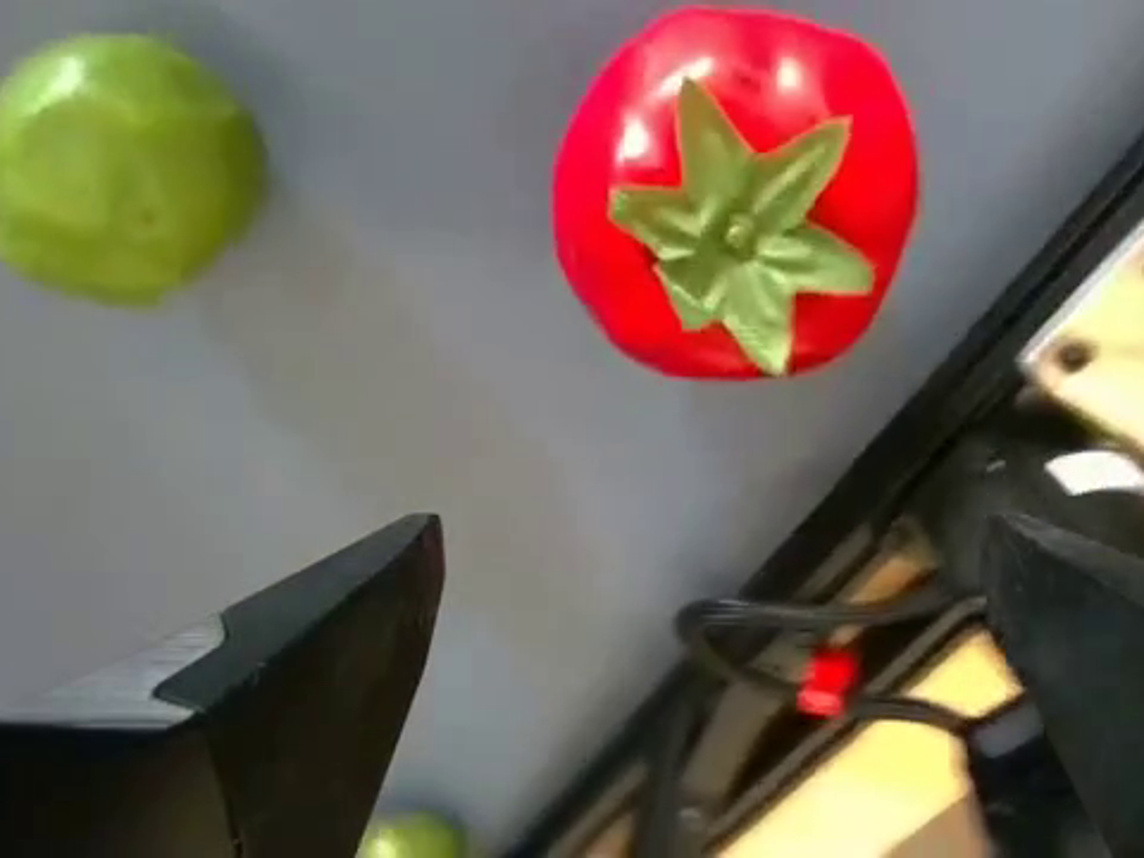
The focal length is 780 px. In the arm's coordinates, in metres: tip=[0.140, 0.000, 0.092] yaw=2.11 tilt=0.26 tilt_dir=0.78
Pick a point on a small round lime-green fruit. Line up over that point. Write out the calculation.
Small round lime-green fruit: at (120, 156)
Where the gripper would land: (700, 387)
Gap right in the picture ≈ -0.101 m
Gap up in the picture ≈ 0.040 m
Picture right, in the arm's axes = (cos(yaw), sin(yaw)) = (cos(2.11), sin(2.11)) = (-0.513, 0.858)
Picture up, in the arm's axes = (-sin(yaw), cos(yaw)) = (-0.858, -0.513)
Move = gap right × picture right + gap up × picture up = -0.101 × (-0.513, 0.858) + 0.040 × (-0.858, -0.513) = (0.017, -0.107) m
Target = tip + move = (0.140, 0.000) + (0.017, -0.107) = (0.157, -0.107) m
Length of the move = √(0.017² + (-0.107)²) = 0.108 m
Already lined up (within 0.02 m)? 0.108 ≥ 0.02, so no
